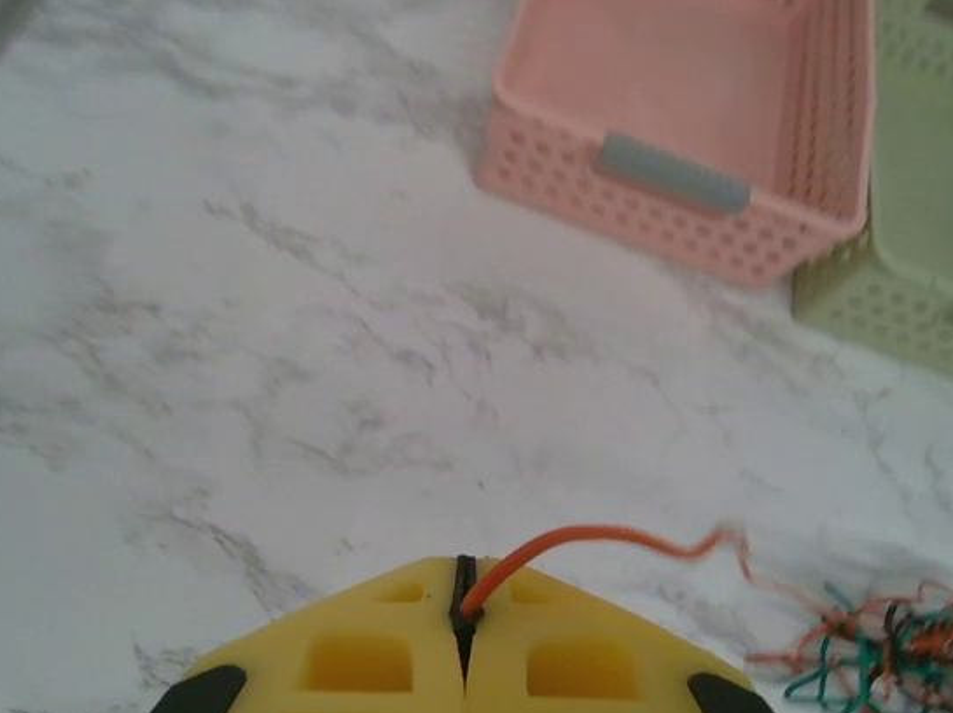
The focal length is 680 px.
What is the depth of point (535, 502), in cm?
34.6
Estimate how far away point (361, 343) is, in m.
0.361
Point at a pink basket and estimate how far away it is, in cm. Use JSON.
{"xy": [682, 109], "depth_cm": 47.7}
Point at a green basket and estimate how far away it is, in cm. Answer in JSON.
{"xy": [924, 287], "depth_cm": 35.2}
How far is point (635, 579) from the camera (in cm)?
34.0
